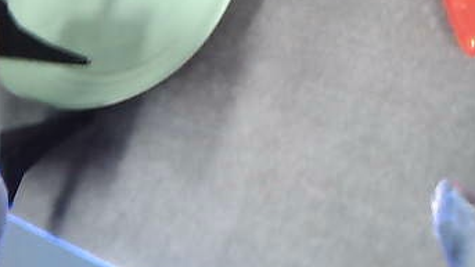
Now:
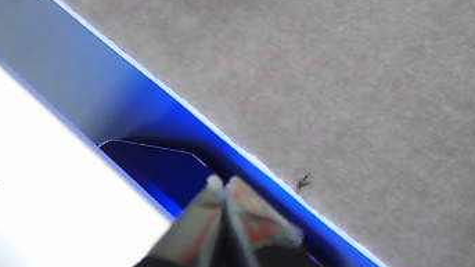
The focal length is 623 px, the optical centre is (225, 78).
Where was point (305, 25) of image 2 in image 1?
[172, 149]
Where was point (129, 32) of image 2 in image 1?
[24, 203]
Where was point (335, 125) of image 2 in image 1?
[220, 236]
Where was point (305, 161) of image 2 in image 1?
out of view
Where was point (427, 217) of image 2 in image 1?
out of view
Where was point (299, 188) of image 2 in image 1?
out of view
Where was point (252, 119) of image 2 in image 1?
[147, 253]
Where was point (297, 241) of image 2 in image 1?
on the gripper
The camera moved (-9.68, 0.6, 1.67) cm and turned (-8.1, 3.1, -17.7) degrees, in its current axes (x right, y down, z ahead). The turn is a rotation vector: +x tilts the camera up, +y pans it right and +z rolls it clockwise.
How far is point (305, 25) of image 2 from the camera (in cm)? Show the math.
Match in image 1: (172, 149)
Lens distortion: small
Without the rotation = (172, 149) rotated by (8.1, -3.1, 17.7) degrees = (133, 37)
Parallax in x = 133 - 305 = -172 px
Pixels from centre = 133 - 225 = -92 px
Depth = (focal length * move right - pixels from centre * move ahead) / parallax = (623 * (-9.68) - (-92) * 1.67) / (-172) = (-6030.64 - (-153.64)) / (-172) = -5877 / (-172) = 34.2 cm
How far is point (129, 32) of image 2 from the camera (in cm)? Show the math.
Match in image 1: (24, 203)
Lens distortion: small
Without the rotation = (24, 203) rotated by (8.1, -3.1, 17.7) degrees = (-26, 44)
Parallax in x = -26 - 129 = -155 px
Pixels from centre = -26 - 225 = -251 px
Depth = (focal length * move right - pixels from centre * move ahead) / parallax = (623 * (-9.68) - (-251) * 1.67) / (-155) = (-6030.64 - (-419.17)) / (-155) = -5611.47 / (-155) = 36.2 cm
